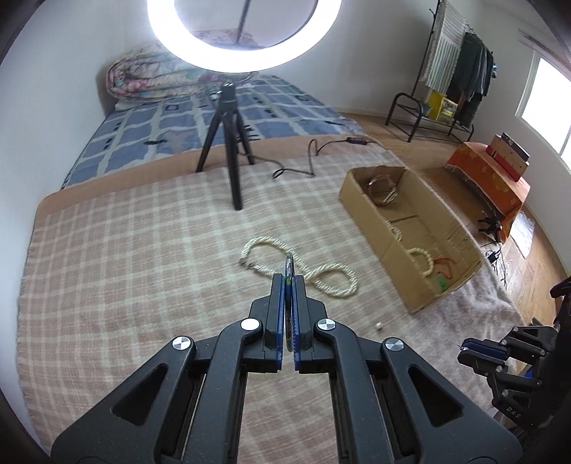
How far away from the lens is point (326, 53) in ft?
4.25

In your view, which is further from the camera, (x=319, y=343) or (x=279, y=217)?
(x=279, y=217)

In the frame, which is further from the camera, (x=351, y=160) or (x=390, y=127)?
(x=390, y=127)

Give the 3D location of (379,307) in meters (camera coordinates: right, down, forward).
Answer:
(0.127, 0.112, 0.266)

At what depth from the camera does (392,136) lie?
1590 millimetres

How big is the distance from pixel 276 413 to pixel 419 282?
22.9 centimetres

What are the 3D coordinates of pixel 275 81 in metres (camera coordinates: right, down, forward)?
(-0.065, -0.855, 1.114)

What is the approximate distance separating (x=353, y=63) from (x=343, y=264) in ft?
6.08

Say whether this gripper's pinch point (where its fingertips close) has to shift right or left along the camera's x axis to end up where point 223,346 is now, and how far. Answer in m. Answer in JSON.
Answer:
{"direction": "left", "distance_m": 0.022}

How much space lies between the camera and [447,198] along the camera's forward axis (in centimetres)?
110.2

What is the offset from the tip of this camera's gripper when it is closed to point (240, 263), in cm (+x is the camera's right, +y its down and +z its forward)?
(-6.1, 1.7, 15.8)

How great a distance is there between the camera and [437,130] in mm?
2151

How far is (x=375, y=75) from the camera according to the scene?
1.55m

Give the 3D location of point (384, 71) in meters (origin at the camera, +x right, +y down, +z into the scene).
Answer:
(0.922, -1.434, 1.531)

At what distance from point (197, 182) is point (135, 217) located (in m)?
0.14

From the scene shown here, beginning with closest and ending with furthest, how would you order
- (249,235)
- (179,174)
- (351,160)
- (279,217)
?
(249,235) → (279,217) → (179,174) → (351,160)

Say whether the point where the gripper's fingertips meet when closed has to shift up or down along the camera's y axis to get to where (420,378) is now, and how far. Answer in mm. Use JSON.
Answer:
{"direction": "down", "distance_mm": 18}

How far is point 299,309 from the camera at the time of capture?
3.70 inches

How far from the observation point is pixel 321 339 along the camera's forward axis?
0.08 metres

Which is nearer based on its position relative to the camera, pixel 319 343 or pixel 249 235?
pixel 319 343

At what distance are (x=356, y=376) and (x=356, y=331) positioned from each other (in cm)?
21.6

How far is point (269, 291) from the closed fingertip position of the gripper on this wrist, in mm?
147

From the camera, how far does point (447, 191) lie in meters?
1.17

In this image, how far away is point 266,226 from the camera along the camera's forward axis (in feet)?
1.11

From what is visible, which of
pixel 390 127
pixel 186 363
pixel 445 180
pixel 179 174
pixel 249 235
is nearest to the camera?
pixel 186 363

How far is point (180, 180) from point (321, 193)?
0.27 meters

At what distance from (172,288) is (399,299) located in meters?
0.31
